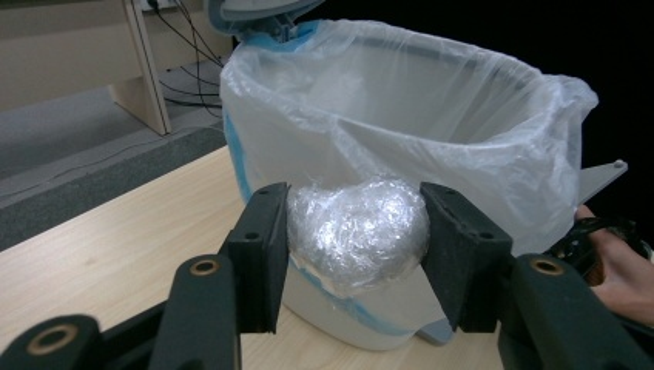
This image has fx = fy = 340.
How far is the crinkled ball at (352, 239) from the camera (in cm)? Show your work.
Physical size ≈ 3.7 cm
Edges: (291, 246), (427, 231)
Size in pixels = √((427 − 291)² + (246 − 231)²) = 137 px
Depth = focal length × physical size ÷ size in pixels = 340 × 3.7 ÷ 137 = 9.2 cm
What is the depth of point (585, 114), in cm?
21.3
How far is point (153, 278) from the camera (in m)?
0.365
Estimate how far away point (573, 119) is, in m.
0.209
